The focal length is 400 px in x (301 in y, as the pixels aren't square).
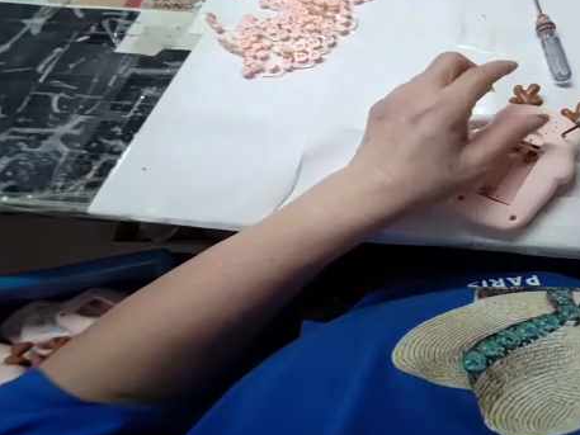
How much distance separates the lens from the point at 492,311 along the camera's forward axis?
212 millimetres

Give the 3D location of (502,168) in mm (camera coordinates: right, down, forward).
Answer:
(131, -35, 239)

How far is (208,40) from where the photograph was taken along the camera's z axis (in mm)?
357

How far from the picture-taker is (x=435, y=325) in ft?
0.702

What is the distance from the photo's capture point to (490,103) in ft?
0.851

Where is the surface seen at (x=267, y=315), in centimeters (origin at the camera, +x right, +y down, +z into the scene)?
(-0.8, 7.1, 27.8)

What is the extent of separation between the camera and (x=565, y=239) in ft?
0.759

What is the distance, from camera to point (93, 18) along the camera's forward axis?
1.333ft

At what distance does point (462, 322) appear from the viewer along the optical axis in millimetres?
212

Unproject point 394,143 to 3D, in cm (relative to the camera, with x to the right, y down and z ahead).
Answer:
(4.9, -4.8, 20.3)

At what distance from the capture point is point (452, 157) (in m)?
0.195

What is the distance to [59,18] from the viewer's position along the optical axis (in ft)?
1.374
